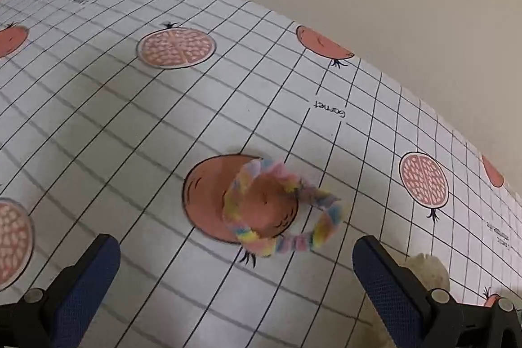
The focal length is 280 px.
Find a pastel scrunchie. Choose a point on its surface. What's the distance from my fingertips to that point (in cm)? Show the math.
Where the fingertips would meet: pixel (233, 230), depth: about 13.1 cm
Pastel scrunchie: pixel (307, 193), depth: about 16.5 cm
Ahead = object depth - fingertip depth = 16.5 - 13.1 = 3.4 cm
Right of the fingertips: about 4.5 cm
Down from the fingertips: about -1.3 cm
Straight-line distance = sqrt(ahead^2 + right^2 + down^2) = sqrt(3.4^2 + 4.5^2 + (-1.3)^2) = 5.8 cm
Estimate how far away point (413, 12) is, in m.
0.241
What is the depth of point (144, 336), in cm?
11.5
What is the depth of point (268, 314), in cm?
13.4
